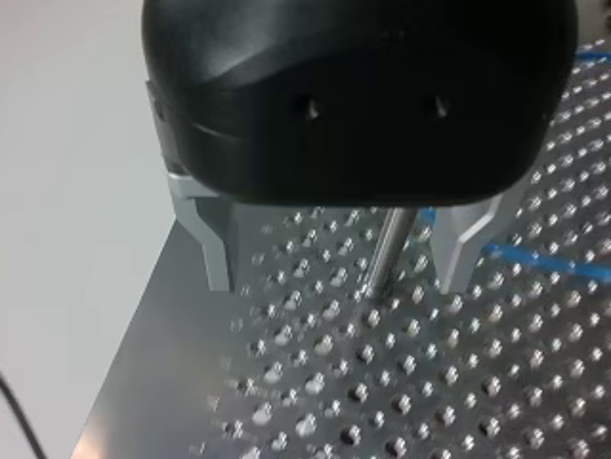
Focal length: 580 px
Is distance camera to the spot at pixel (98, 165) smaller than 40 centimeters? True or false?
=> true
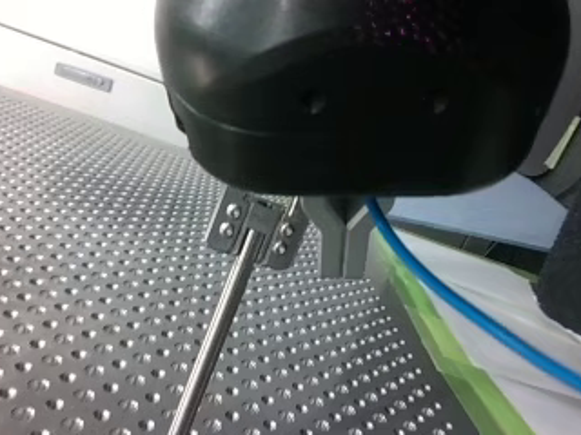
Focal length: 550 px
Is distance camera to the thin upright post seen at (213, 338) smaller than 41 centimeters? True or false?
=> true
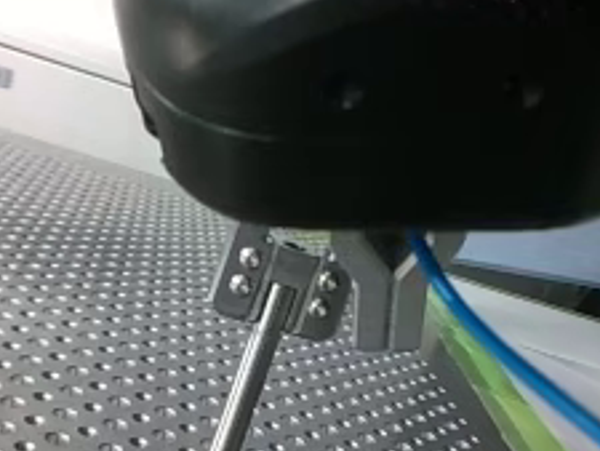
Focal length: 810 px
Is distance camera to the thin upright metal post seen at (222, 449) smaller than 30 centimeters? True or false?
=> true
